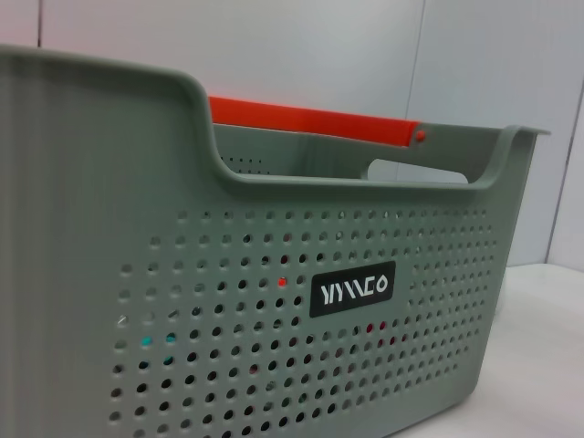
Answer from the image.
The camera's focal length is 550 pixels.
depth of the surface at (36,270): 19.4cm.
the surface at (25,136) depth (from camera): 18.3cm.
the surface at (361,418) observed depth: 30.8cm.
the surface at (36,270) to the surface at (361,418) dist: 19.4cm.
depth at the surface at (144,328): 21.9cm.
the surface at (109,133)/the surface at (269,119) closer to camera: The surface at (109,133).
